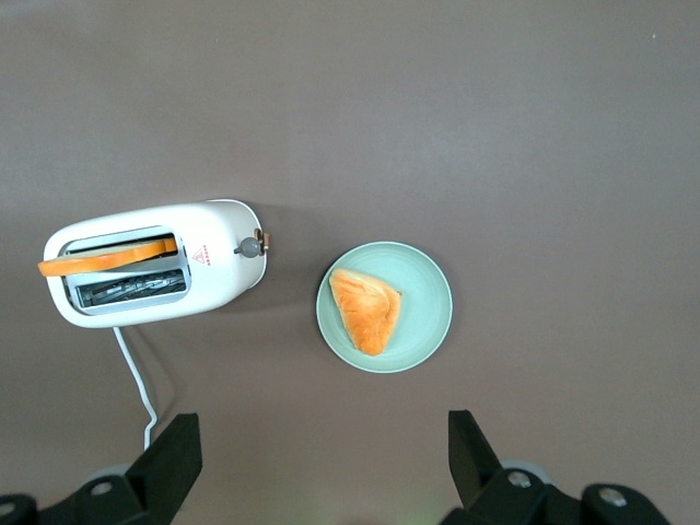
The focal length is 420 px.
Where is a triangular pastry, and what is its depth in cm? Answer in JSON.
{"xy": [366, 308], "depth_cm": 59.5}
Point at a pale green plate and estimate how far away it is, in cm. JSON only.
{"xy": [426, 328], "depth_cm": 63.9}
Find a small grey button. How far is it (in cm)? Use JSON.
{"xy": [251, 246], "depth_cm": 49.5}
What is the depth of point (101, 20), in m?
0.593
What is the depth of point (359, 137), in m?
0.609
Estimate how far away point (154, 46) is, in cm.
59.7
